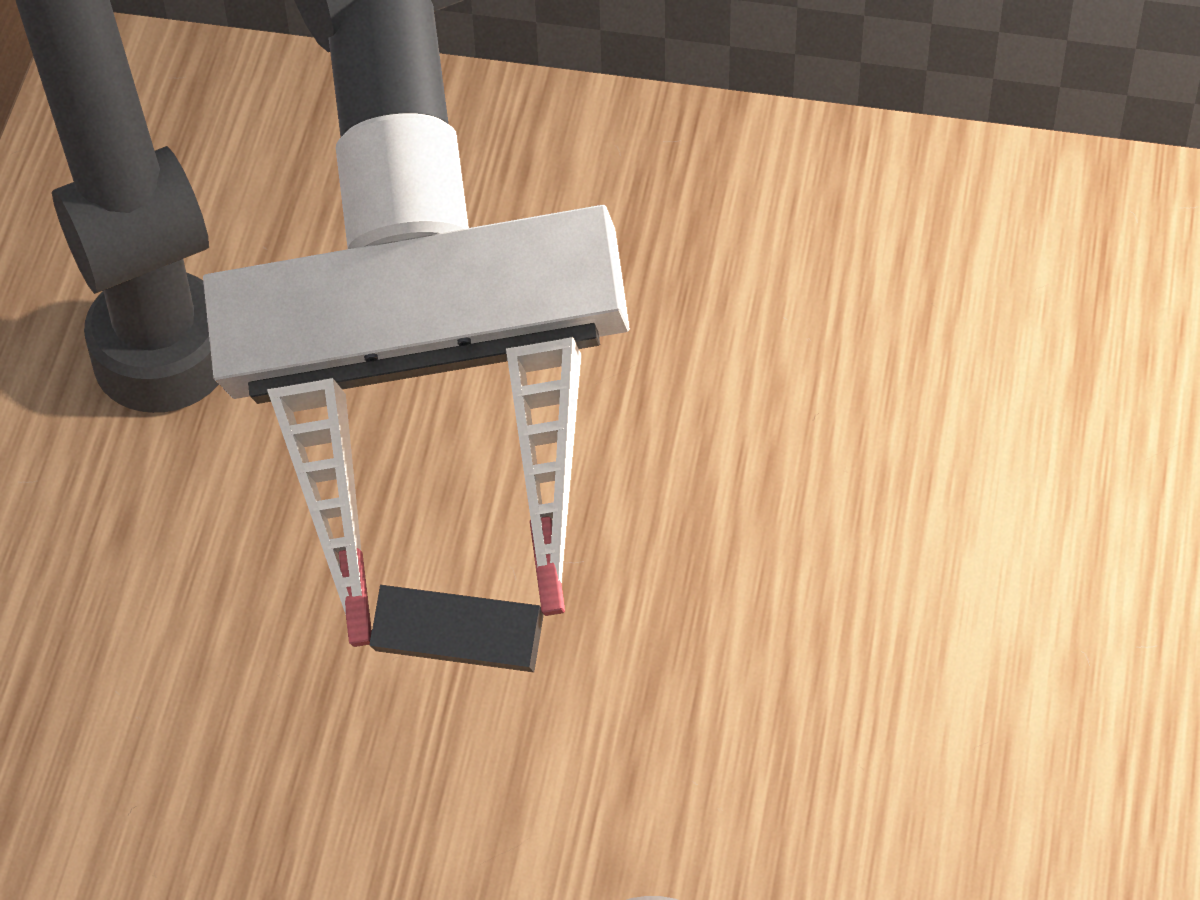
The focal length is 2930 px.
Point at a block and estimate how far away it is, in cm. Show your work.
Position in the image: (457, 628)
Edge pixels: (374, 617), (539, 639)
Size in pixels = √((539 - 374)² + (639 - 617)²) = 166 px
True size ≈ 5.9 cm
Distance from the camera = focal length · true size / size in pixels = 2930 · 5.9 / 166 = 104.1 cm
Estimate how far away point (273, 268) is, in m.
1.057
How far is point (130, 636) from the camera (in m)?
1.352
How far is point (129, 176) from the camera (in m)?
1.322
